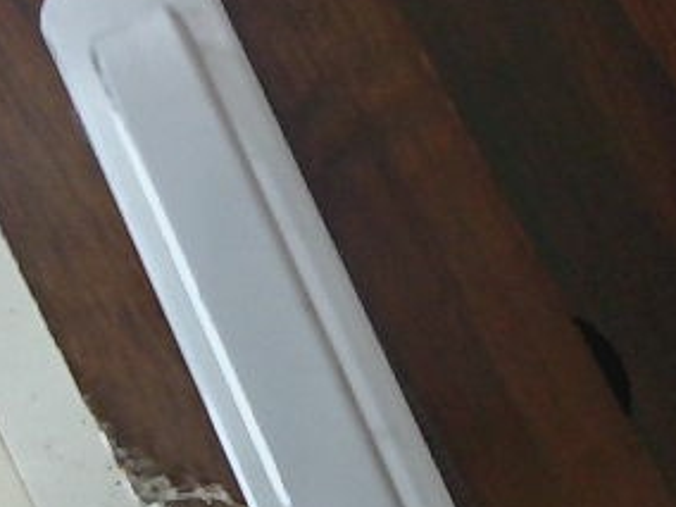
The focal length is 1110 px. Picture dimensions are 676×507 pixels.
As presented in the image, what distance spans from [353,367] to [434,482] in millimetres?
19

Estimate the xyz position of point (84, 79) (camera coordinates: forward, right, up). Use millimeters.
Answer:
(164, -37, 26)

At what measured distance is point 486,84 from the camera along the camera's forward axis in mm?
273

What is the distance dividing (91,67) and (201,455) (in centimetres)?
6.4

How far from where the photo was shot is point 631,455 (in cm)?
18.5

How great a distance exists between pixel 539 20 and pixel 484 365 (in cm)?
11.9

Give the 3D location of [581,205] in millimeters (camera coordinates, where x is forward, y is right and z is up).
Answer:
(267, 58, 11)

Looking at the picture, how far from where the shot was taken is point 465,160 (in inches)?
7.46

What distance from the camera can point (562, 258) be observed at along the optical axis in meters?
0.265

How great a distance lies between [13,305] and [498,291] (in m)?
0.142

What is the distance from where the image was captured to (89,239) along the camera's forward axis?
7.24 inches

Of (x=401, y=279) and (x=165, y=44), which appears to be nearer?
(x=165, y=44)

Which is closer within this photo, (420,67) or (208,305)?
(208,305)

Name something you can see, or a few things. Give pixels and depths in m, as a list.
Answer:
- handle [227, 270]: 0.155 m

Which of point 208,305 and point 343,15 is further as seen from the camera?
point 343,15

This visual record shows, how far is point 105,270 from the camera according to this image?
0.183 m

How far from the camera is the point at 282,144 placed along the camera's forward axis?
0.536ft

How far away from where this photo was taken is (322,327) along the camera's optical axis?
0.155 m
